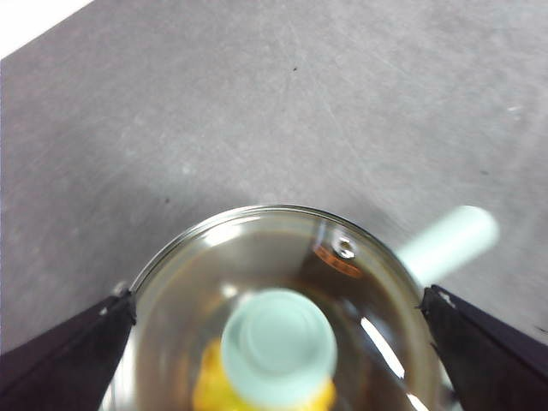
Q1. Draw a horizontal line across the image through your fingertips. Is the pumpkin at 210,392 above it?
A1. No.

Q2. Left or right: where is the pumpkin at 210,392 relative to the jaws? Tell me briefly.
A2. Pretty sure it's left.

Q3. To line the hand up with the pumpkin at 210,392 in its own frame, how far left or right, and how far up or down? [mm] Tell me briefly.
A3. Go 36 mm left and 84 mm down.

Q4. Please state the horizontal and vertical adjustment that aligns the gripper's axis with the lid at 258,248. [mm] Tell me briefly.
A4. The gripper should go 13 mm left and 27 mm down.

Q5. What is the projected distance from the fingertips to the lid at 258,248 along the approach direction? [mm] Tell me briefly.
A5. The lid at 258,248 is 89 mm ahead.

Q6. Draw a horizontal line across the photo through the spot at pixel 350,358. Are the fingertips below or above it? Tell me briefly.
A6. In the photo, the fingertips are above the spot at pixel 350,358.

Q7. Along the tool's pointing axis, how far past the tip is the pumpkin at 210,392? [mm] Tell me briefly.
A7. Still 45 mm.

